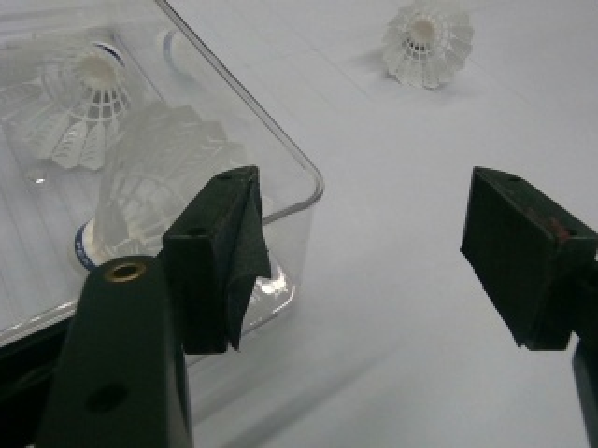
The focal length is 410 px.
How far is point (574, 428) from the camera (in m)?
0.171
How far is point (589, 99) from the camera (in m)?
0.343
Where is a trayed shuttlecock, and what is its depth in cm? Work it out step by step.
Position in the image: (174, 150)
Endpoints: (77, 252), (205, 122)
Apparent size = √((205 − 77)² + (252 − 122)²) = 182 px
Physical size ≈ 6.9 cm
Distance from the camera = focal length × physical size ÷ apparent size = 410 × 6.9 ÷ 182 = 15.5 cm
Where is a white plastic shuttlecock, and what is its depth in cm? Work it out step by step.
Position in the image: (427, 40)
Endpoints: (385, 43), (469, 43)
Apparent size = 469 − 385 = 84 px
Physical size ≈ 6.0 cm
Distance from the camera = focal length × physical size ÷ apparent size = 410 × 6.0 ÷ 84 = 29.3 cm
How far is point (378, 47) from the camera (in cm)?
33.6
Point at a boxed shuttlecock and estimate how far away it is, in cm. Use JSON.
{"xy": [103, 114], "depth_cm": 22.2}
